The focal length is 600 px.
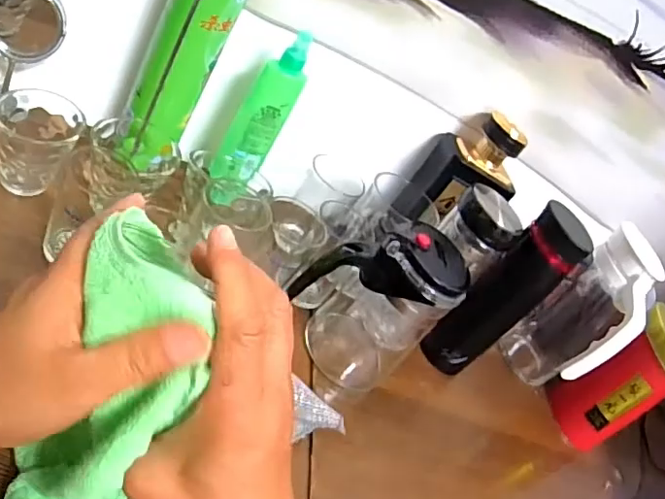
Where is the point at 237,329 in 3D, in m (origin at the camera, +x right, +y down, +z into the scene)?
(-0.042, 0.036, 0.264)

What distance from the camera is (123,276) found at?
266 mm

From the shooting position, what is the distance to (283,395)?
28.8 centimetres

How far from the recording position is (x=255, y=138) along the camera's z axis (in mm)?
571

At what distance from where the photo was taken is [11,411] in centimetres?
23.1

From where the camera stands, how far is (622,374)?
0.653m

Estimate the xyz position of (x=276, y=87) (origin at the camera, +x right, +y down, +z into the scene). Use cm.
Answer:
(-4.6, -14.8, 53.5)

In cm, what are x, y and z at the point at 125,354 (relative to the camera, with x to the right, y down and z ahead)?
(-9.2, 4.7, 25.3)

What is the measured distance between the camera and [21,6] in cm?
62.4

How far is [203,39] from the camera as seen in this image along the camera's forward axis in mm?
494

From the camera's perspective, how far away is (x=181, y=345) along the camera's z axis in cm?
26.0

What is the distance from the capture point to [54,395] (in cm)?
24.2
